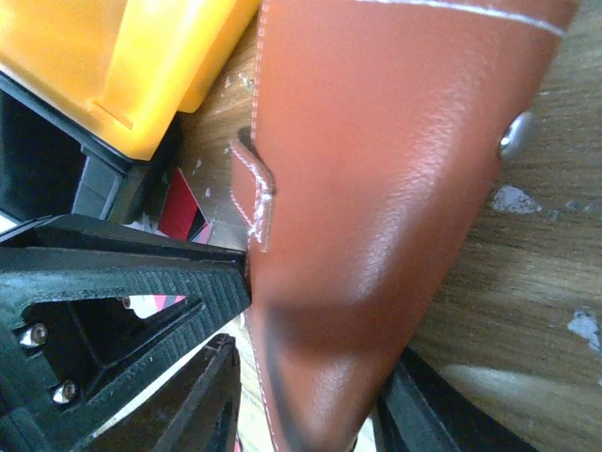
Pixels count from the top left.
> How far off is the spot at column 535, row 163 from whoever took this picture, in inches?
2.7 in.
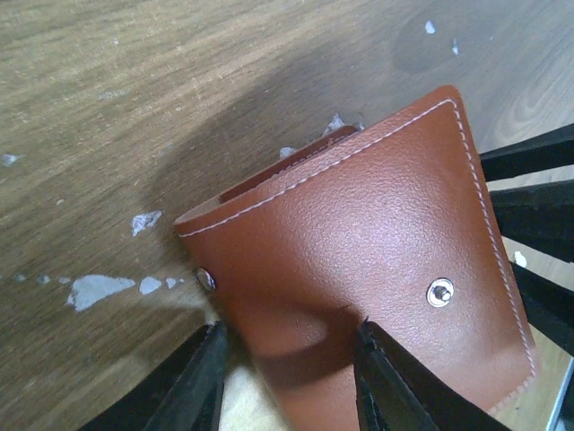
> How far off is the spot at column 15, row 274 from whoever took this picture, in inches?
2.9 in.
